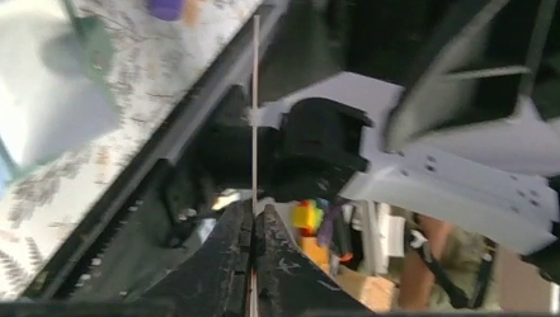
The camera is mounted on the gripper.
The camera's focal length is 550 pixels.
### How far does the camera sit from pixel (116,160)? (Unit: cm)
40.1 centimetres from the camera.

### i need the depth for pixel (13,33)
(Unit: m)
Somewhere near 0.268 metres.

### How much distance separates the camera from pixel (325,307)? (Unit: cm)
Somewhere near 8.1 centimetres.

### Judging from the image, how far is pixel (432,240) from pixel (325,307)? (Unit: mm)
They're about 1557 millimetres apart.

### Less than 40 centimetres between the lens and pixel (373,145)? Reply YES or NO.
NO

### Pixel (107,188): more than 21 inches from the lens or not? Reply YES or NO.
NO

